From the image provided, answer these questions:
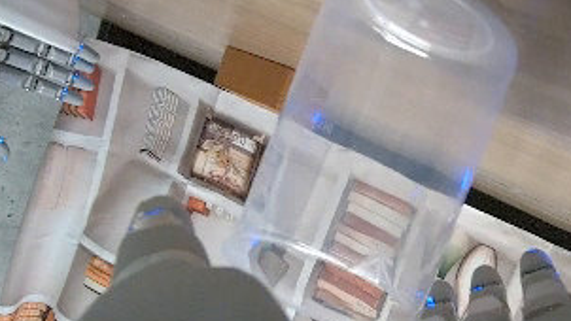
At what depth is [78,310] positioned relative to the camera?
92.7cm

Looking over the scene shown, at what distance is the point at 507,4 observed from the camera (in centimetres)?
11.4

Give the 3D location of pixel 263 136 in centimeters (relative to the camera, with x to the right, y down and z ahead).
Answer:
(-3.4, -3.7, 82.4)

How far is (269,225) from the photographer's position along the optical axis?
0.138 m

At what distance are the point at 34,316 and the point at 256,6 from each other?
99.4 cm

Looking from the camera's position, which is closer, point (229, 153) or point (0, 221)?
point (229, 153)

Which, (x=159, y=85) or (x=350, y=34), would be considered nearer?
(x=350, y=34)

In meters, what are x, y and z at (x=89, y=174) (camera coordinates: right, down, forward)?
(-0.402, 0.036, 0.977)

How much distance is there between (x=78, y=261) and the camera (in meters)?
0.970

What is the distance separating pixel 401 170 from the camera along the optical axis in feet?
0.425

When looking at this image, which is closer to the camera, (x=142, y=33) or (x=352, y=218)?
(x=352, y=218)

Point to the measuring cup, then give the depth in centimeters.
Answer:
(384, 110), 13.1 centimeters

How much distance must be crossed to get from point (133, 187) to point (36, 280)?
29.5 cm

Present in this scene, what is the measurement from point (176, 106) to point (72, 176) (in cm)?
26.5

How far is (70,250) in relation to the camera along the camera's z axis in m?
0.986

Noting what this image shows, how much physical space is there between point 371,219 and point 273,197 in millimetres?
33

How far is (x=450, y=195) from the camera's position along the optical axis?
135 millimetres

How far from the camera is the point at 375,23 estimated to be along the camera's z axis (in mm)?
134
